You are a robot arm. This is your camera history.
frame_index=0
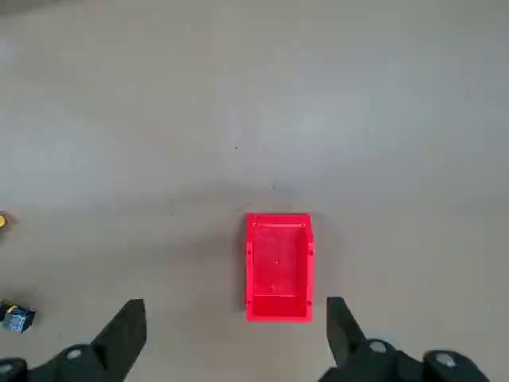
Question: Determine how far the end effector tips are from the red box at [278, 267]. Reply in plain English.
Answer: The separation between the fingertips and the red box at [278, 267] measures 43.6 centimeters.

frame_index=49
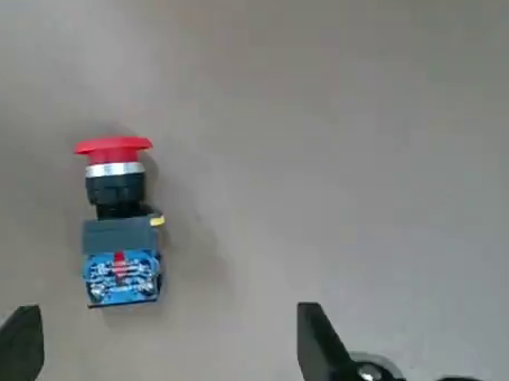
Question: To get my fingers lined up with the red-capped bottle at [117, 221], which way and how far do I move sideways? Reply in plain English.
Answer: Compared with the fingertips, the red-capped bottle at [117, 221] sits off to the side by 2.8 centimeters to the left.

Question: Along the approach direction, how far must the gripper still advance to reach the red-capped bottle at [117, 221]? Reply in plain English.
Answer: The forward distance from the fingertips along the gripper's axis to the red-capped bottle at [117, 221] is 4.5 centimeters.

